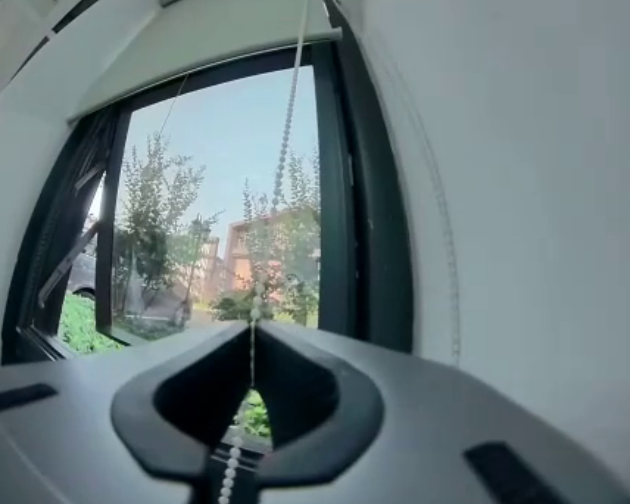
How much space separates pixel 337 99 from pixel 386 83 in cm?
11.4

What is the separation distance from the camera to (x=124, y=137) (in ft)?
1.559

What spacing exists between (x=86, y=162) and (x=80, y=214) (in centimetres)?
15.9

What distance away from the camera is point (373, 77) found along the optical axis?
0.823ft

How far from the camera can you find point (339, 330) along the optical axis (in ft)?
0.747

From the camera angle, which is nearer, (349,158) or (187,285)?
(349,158)

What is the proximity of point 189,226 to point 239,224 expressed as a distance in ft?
0.436

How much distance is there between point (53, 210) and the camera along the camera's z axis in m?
0.312

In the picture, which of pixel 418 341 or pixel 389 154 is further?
pixel 389 154

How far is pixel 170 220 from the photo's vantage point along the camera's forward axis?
0.470m

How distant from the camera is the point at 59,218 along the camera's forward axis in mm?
332

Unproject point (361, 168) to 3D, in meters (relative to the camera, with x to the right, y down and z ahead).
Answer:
(0.054, -0.090, 0.239)

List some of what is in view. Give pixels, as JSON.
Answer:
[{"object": "beads", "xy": [286, 149]}]

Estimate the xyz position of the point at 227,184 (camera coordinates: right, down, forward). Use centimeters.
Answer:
(-19.7, -15.1, 46.1)

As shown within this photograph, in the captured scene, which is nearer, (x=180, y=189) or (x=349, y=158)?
(x=349, y=158)

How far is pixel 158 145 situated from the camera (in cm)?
48.0

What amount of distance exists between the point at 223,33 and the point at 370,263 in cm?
57.4

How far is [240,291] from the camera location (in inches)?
18.03
